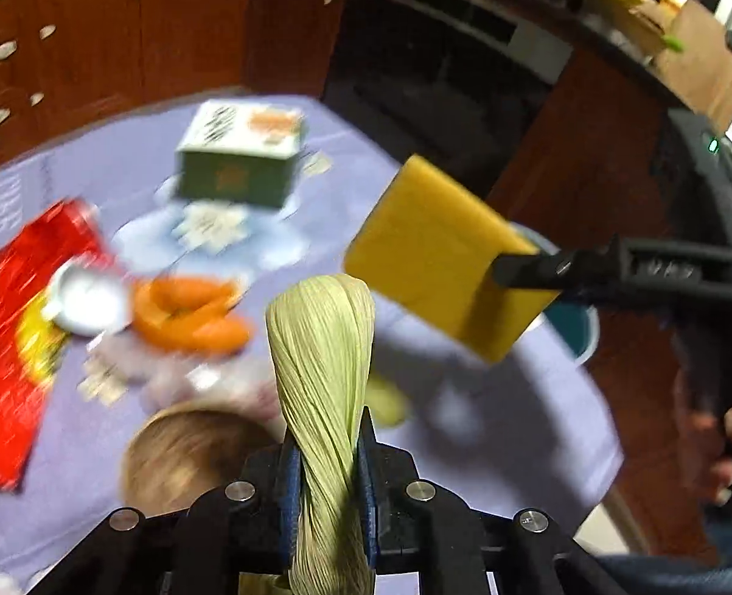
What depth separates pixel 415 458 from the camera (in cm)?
23.6

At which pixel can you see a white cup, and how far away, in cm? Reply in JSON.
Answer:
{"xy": [87, 304], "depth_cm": 20.7}

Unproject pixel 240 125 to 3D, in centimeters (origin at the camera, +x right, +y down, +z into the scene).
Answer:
(-10.8, -15.7, 29.8)

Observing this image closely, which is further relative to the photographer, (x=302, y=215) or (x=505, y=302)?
(x=302, y=215)

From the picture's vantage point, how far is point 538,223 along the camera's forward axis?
0.71 m

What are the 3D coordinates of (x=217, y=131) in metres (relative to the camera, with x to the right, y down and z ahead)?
(-0.124, -0.147, 0.284)

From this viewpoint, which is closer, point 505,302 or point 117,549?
point 117,549

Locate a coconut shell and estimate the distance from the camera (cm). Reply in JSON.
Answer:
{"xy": [191, 462], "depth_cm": 18.4}

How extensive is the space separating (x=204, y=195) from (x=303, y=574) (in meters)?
0.32

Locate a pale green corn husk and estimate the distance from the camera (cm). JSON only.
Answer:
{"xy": [325, 359], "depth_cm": 9.9}

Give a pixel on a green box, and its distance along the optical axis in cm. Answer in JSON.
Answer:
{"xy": [240, 164], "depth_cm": 29.0}

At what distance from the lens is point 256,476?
8.2cm

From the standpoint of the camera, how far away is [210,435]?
185mm

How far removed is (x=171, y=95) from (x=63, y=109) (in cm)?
42.4

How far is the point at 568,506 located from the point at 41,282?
1.433 ft

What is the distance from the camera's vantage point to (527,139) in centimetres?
64.4

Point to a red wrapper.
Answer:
(2,346)

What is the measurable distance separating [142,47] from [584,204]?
1.36m

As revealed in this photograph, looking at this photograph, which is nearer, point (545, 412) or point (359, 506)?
point (359, 506)

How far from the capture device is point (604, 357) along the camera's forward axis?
0.69m

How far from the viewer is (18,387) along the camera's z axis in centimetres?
15.6

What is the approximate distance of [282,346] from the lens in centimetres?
10.0
